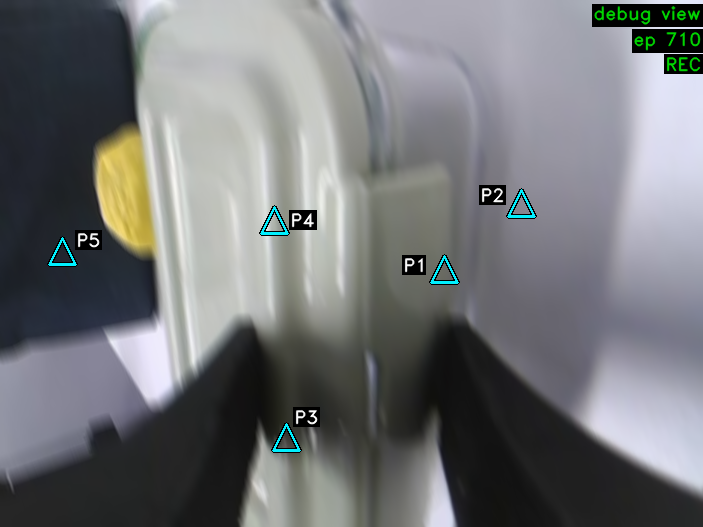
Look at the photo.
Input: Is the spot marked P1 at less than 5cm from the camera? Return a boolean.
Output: false
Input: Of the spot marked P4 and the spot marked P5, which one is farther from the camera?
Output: the spot marked P5
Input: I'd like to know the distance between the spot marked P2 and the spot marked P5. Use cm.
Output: 32.4cm
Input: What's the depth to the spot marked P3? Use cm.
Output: 10.9cm
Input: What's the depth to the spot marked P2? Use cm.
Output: 12.6cm
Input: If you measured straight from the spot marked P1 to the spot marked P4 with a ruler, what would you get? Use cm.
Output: 3.3cm
